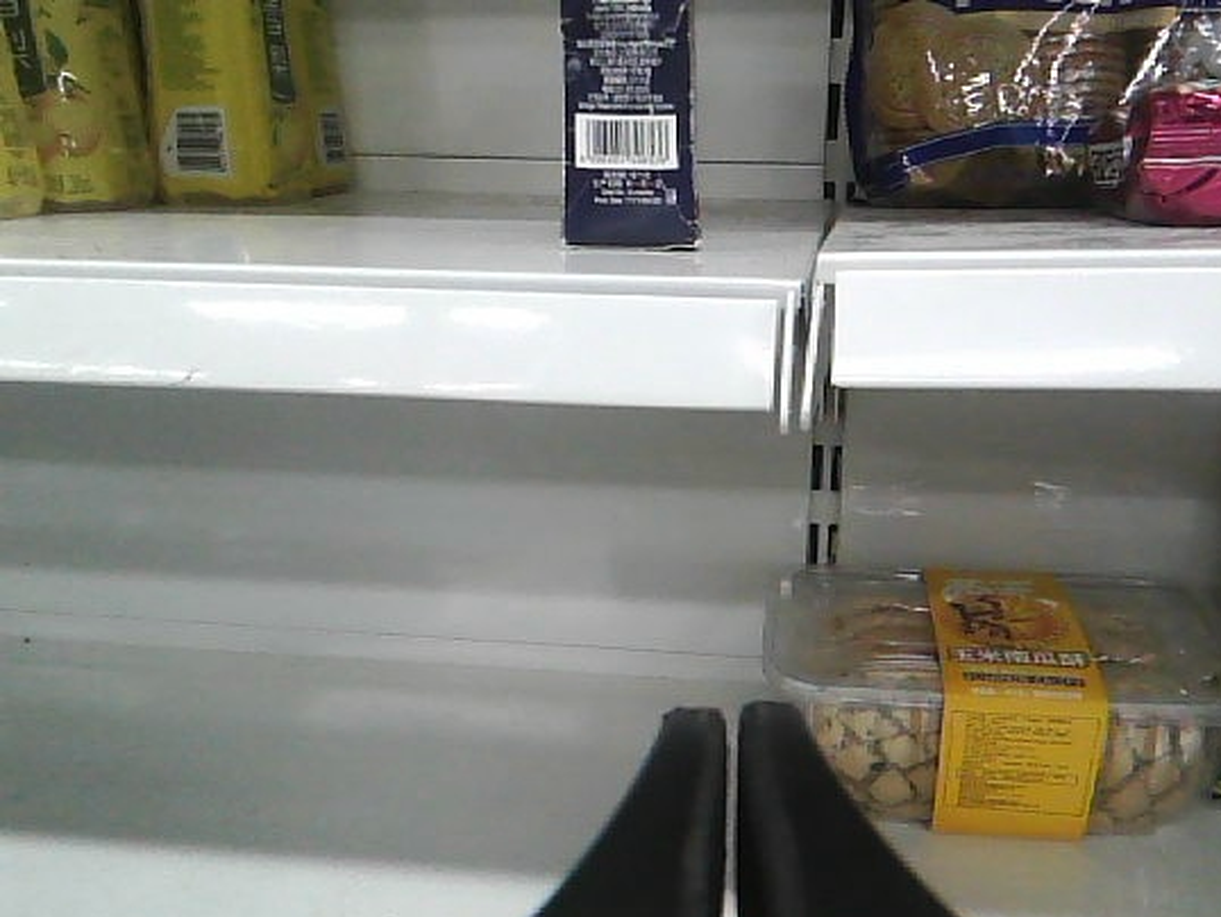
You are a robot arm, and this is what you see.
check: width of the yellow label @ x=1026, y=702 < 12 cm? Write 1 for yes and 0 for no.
1
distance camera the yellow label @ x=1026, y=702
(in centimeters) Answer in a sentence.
The yellow label @ x=1026, y=702 sits 51.2 cm from the camera.
